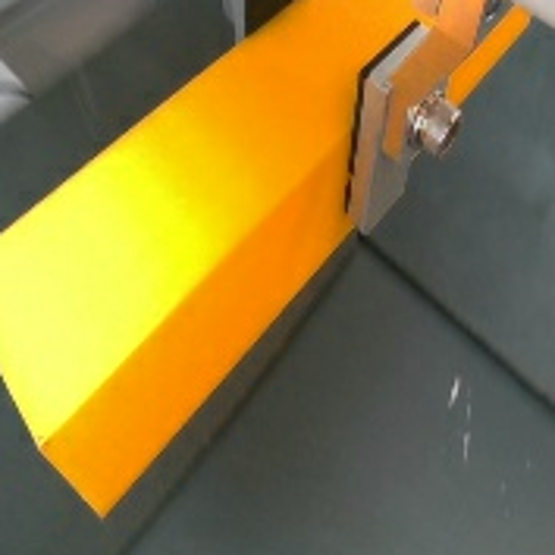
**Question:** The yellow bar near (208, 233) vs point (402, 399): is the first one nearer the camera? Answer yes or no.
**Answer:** yes

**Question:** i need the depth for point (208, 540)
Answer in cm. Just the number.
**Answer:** 33.1

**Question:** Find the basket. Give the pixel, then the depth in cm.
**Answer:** not visible

